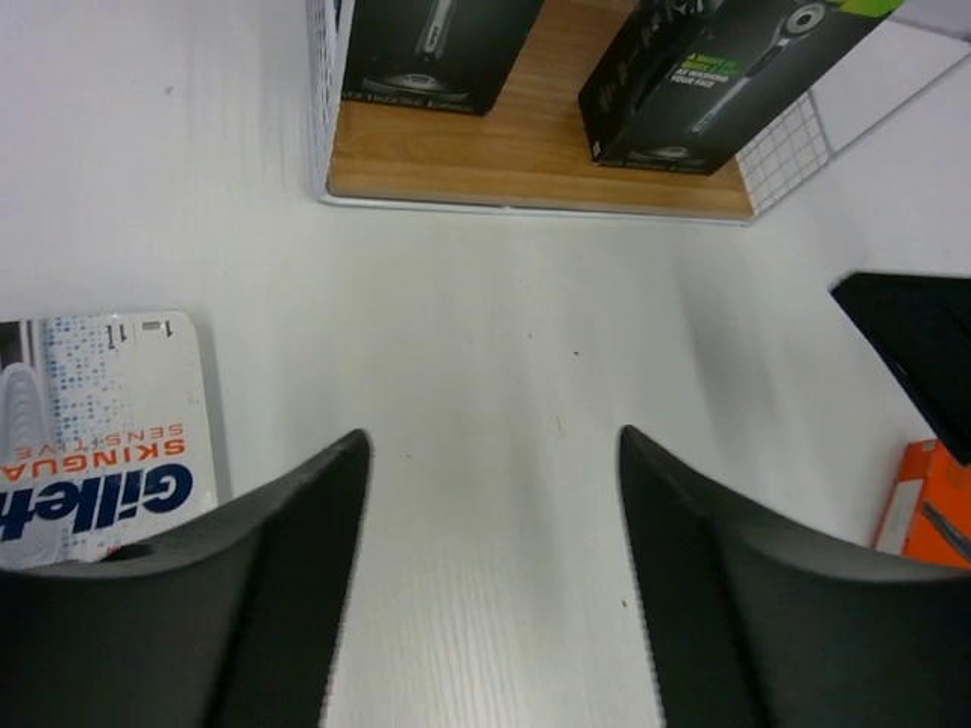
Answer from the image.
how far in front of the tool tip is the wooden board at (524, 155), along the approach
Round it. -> 25cm ahead.
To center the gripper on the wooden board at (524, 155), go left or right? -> Right, judging by the image.
